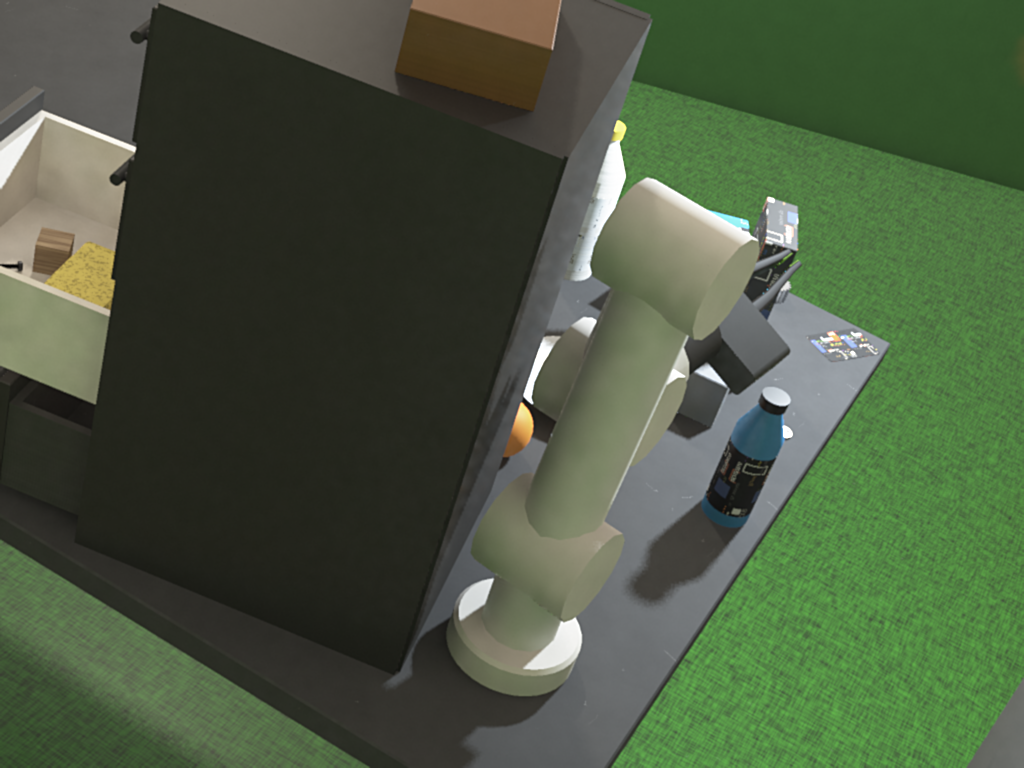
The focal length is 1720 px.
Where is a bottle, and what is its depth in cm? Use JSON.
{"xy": [747, 461], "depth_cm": 177.2}
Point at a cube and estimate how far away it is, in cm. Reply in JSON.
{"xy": [52, 250], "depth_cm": 159.5}
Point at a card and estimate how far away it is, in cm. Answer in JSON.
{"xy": [843, 345], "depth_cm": 217.6}
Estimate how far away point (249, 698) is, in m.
2.680
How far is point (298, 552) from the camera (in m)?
1.486
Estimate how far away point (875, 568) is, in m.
3.354
